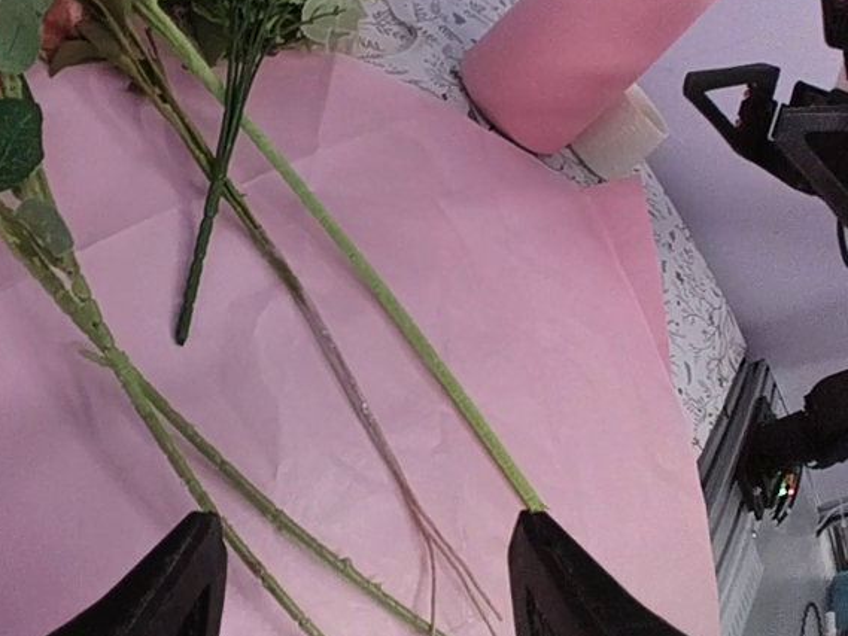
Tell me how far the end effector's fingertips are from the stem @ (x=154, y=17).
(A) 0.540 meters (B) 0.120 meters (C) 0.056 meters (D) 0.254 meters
D
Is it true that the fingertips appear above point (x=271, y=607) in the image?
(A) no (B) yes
B
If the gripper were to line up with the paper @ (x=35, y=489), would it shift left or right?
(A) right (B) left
B
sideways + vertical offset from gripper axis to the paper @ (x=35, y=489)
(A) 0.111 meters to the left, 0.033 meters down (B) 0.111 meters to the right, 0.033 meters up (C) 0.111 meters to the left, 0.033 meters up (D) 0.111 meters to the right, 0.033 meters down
A
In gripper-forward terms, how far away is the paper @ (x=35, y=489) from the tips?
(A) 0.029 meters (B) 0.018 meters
A
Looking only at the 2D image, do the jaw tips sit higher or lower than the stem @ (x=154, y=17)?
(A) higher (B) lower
B
